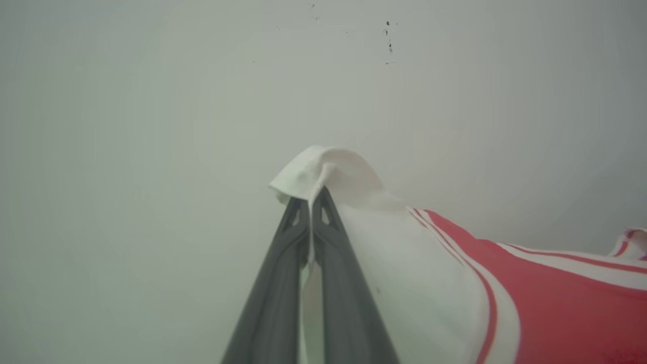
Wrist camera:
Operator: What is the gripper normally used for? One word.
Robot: Grasping
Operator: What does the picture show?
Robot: A dark two-fingered gripper holds the edge of a red and white cloth in front of a pale, plain background.
Operator: Depth to the surface at (161,146), please. In centimetres, please. Leave out the unit.
Robot: 33.9
Operator: How far back from the lens is the plain pale wall at (152,101)? In centimetres, please. Leave out the unit.
Robot: 33.4
Operator: Estimate, in the real 3D scene, the distance from the plain pale wall at (152,101) to the surface at (269,137). In centimetres, please. Leave out the unit.
Robot: 16.8
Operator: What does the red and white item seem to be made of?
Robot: It seems to be made of soft woven fabric.
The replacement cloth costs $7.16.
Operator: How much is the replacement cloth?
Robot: It costs $7.16.
Operator: The surface at (218,34) — depth? In centimetres, please. Leave out the unit.
Robot: 34.4
